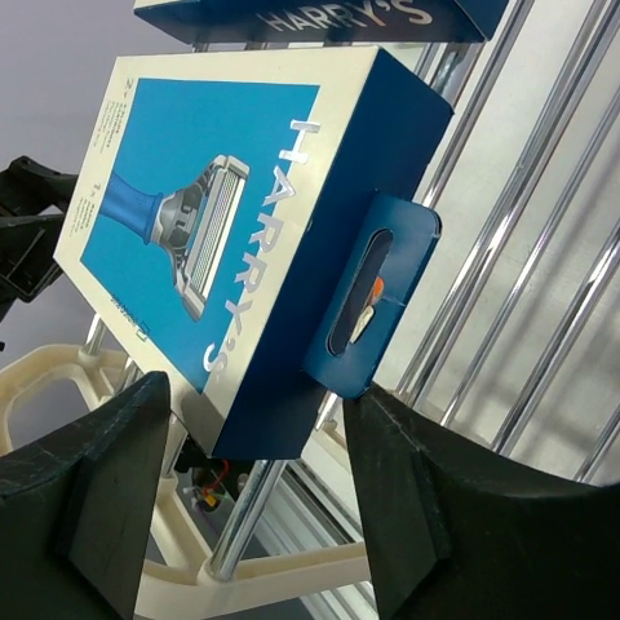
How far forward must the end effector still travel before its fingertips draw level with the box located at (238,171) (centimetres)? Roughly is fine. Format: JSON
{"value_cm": 5}

